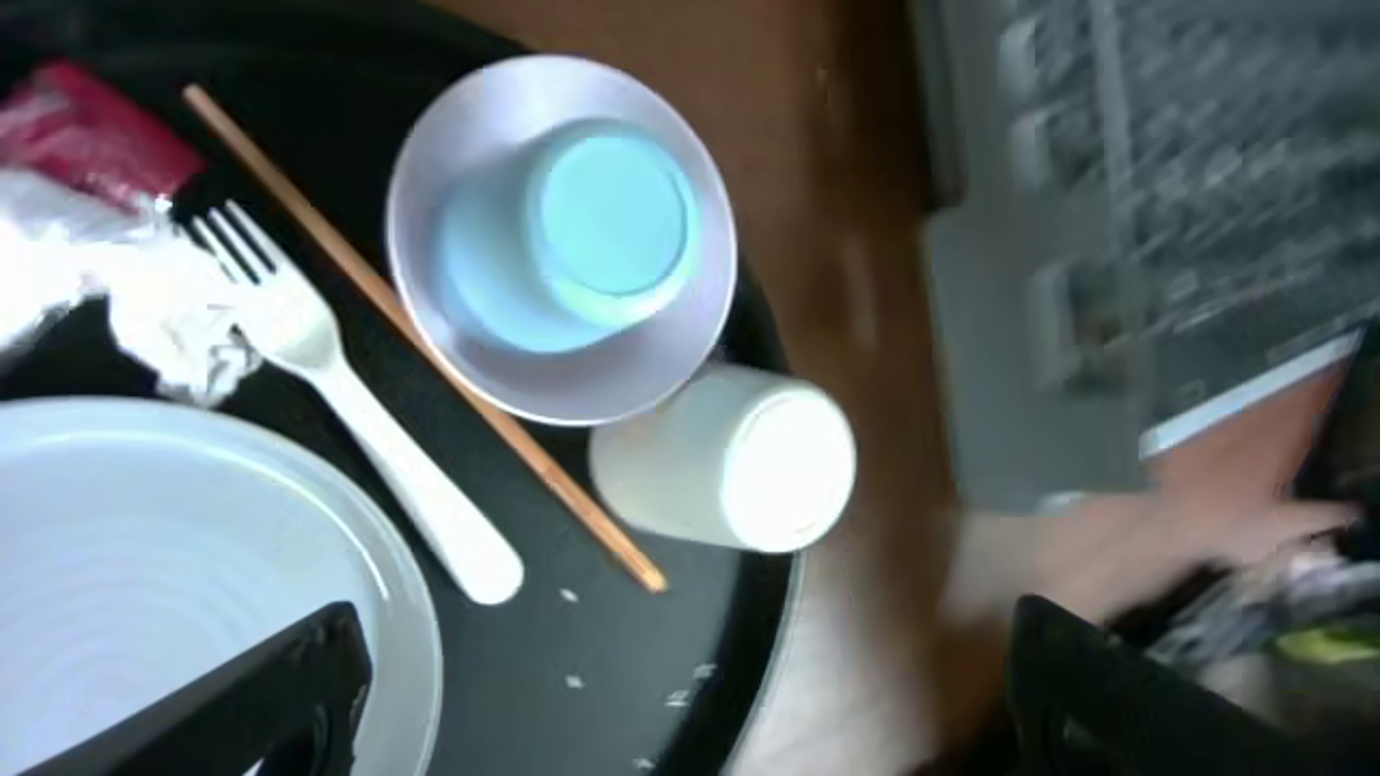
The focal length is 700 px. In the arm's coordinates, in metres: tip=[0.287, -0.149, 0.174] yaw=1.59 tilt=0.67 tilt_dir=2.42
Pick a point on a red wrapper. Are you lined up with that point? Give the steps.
Red wrapper: at (87, 130)
Where the gripper would land if lowered vertically: (456, 488)
Error right in the picture: about -0.104 m
Error up in the picture: about 0.106 m
Picture right, in the arm's axes = (cos(yaw), sin(yaw)) = (cos(1.59), sin(1.59)) = (-0.019, 1.000)
Picture up, in the arm's axes = (-sin(yaw), cos(yaw)) = (-1.000, -0.019)
Move = error right * picture right + error up * picture up = -0.104 * (-0.019, 1.000) + 0.106 * (-1.000, -0.019) = (-0.104, -0.106) m
Goal = tip + move = (0.287, -0.149) + (-0.104, -0.106) = (0.183, -0.255) m
Length of the move = sqrt((-0.104)^2 + (-0.106)^2) = 0.148 m
Lined up (within 0.02 m)? 0.148 >= 0.02, so no
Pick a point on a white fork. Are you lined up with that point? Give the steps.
White fork: at (369, 410)
Where the gripper would land if lowered vertically: (456, 488)
Error right in the picture: about -0.029 m
Error up in the picture: about 0.028 m
Picture right, in the arm's axes = (cos(yaw), sin(yaw)) = (cos(1.59), sin(1.59)) = (-0.019, 1.000)
Picture up, in the arm's axes = (-sin(yaw), cos(yaw)) = (-1.000, -0.019)
Move = error right * picture right + error up * picture up = -0.029 * (-0.019, 1.000) + 0.028 * (-1.000, -0.019) = (-0.027, -0.030) m
Goal = tip + move = (0.287, -0.149) + (-0.027, -0.030) = (0.260, -0.179) m
Length of the move = sqrt((-0.027)^2 + (-0.030)^2) = 0.040 m
Lined up (within 0.02 m)? 0.040 >= 0.02, so no
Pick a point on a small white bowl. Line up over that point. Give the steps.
Small white bowl: at (443, 216)
Where the gripper would land if lowered vertically: (456, 488)
Error right in the picture: about -0.012 m
Error up in the picture: about 0.088 m
Picture right, in the arm's axes = (cos(yaw), sin(yaw)) = (cos(1.59), sin(1.59)) = (-0.019, 1.000)
Picture up, in the arm's axes = (-sin(yaw), cos(yaw)) = (-1.000, -0.019)
Move = error right * picture right + error up * picture up = -0.012 * (-0.019, 1.000) + 0.088 * (-1.000, -0.019) = (-0.088, -0.014) m
Goal = tip + move = (0.287, -0.149) + (-0.088, -0.014) = (0.199, -0.163) m
Length of the move = sqrt((-0.088)^2 + (-0.014)^2) = 0.089 m
Lined up before moving (within 0.02 m)? 0.089 >= 0.02, so no
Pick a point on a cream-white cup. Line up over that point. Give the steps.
Cream-white cup: at (744, 462)
Where the gripper would land if lowered vertically: (456, 488)
Error right in the picture: about 0.075 m
Error up in the picture: about 0.014 m
Picture right, in the arm's axes = (cos(yaw), sin(yaw)) = (cos(1.59), sin(1.59)) = (-0.019, 1.000)
Picture up, in the arm's axes = (-sin(yaw), cos(yaw)) = (-1.000, -0.019)
Move = error right * picture right + error up * picture up = 0.075 * (-0.019, 1.000) + 0.014 * (-1.000, -0.019) = (-0.015, 0.075) m
Goal = tip + move = (0.287, -0.149) + (-0.015, 0.075) = (0.272, -0.074) m
Length of the move = sqrt((-0.015)^2 + 0.075^2) = 0.076 m
Lined up before moving (within 0.02 m)? 0.076 >= 0.02, so no
